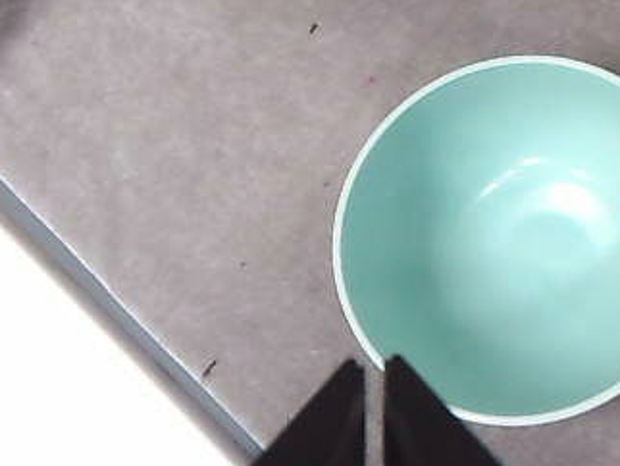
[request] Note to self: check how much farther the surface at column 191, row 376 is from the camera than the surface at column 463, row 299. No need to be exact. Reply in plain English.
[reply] In this image, the surface at column 191, row 376 is behind the surface at column 463, row 299 by roughly 6cm.
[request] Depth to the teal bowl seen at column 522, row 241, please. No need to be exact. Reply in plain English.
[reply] Looking through the camera, the teal bowl seen at column 522, row 241 is about 32cm away.
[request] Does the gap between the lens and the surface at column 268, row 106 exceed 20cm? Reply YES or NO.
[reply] YES.
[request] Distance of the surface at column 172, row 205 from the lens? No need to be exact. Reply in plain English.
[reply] The estimated depth of the surface at column 172, row 205 from the camera is 40cm.
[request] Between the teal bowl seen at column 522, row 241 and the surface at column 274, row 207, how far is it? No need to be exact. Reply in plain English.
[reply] Measured in 3D, the distance from the surface at column 274, row 207 to the teal bowl seen at column 522, row 241 is 11cm.
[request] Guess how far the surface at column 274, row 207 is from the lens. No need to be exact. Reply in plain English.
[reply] The distance between the lens and the surface at column 274, row 207 is 38cm.
